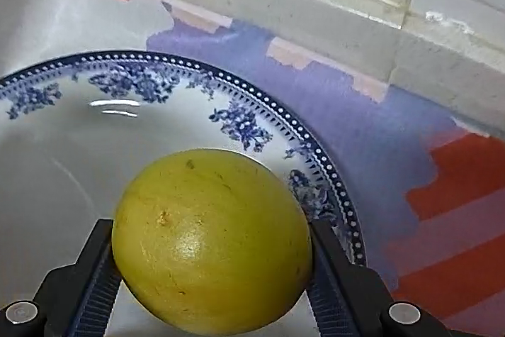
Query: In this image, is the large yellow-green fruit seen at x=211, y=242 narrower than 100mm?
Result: yep
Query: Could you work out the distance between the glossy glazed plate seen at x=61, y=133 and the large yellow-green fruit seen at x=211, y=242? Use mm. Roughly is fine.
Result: 132
